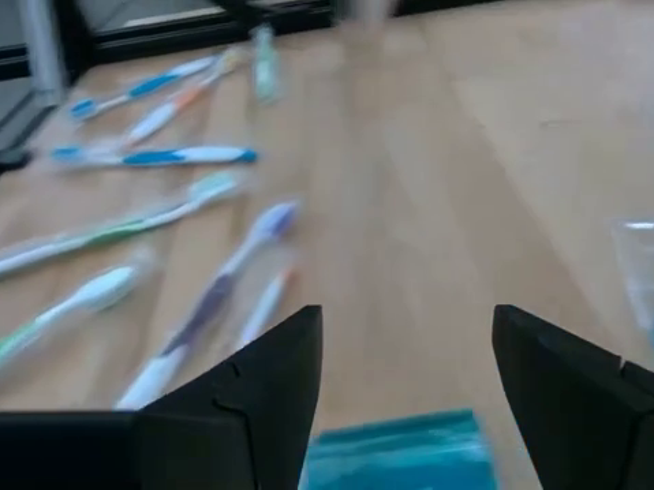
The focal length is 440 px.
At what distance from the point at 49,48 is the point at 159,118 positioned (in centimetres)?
20.1

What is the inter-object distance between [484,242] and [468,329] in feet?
0.210

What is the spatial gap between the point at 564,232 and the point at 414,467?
0.553 ft

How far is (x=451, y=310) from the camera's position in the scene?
0.228 meters

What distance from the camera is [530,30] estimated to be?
0.476 meters

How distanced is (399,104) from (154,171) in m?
0.219

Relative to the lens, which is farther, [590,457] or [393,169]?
[393,169]

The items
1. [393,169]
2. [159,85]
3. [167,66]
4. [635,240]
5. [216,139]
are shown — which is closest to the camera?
[635,240]

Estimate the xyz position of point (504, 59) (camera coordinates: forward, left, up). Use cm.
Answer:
(43.4, -18.1, 18.9)

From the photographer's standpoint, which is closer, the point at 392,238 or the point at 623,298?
the point at 623,298

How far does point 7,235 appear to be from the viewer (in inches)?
13.60

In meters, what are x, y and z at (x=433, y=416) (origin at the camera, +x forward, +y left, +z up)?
(0.176, -0.044, -0.070)

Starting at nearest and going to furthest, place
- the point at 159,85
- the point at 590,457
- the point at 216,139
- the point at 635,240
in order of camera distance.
the point at 590,457
the point at 635,240
the point at 216,139
the point at 159,85

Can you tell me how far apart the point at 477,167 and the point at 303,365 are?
26.6cm

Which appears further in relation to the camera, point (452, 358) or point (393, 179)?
point (393, 179)

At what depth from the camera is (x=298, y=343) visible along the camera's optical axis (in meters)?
0.082

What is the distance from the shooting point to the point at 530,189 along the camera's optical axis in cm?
28.5

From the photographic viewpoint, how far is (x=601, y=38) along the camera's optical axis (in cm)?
43.4

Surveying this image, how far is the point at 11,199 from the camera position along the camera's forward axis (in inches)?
15.07

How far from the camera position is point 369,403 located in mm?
200

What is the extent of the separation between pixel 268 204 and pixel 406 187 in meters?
0.099

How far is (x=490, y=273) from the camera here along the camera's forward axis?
9.45 inches

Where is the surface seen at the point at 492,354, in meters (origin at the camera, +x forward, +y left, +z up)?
(0.205, -0.080, -0.053)
